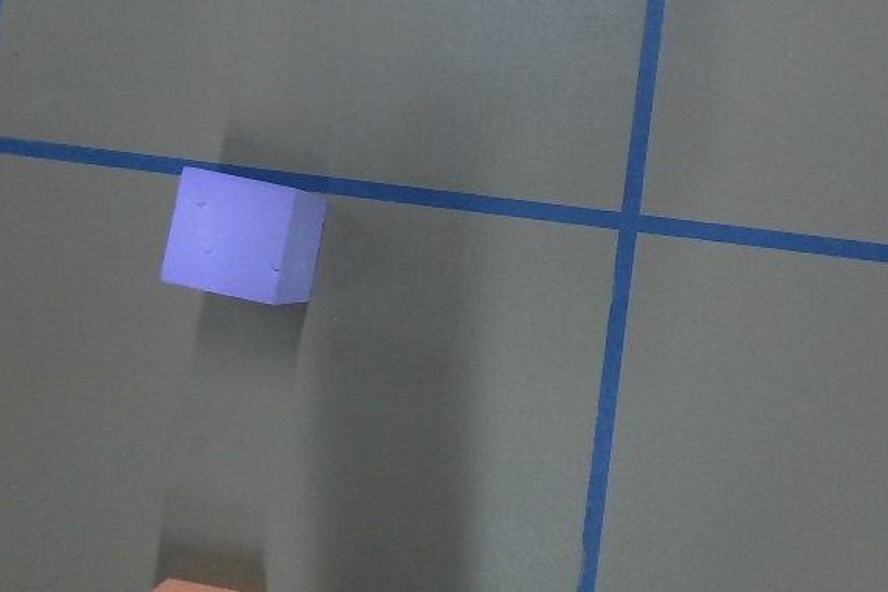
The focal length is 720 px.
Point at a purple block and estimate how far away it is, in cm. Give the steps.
Pixel: (245, 236)
Edge pixels: (171, 223), (317, 253)
Span in the image = sqrt((317 - 171)**2 + (253 - 223)**2) = 149 px
Physical span ~ 8.0 cm
Distance = focal length * physical span / span in the image = 720 * 8.0 / 149 = 38.7 cm
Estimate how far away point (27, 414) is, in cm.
42.8
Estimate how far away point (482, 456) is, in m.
0.407
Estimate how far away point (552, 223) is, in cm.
41.2
